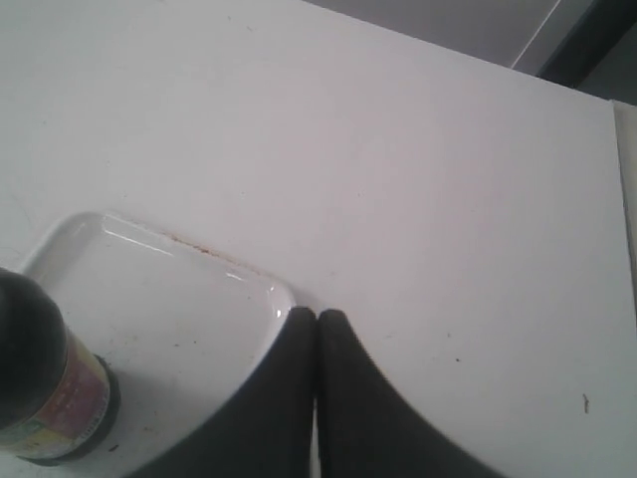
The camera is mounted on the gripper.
To face the bottle @ (x=45, y=373) head-on, the hand should translate 106 mm left and 54 mm down.
Distance from the claw tips to the tray @ (x=190, y=310) is estimated at 262 mm.
For the fingertips to be even with the bottle @ (x=45, y=373), the arm must advance 61 mm.
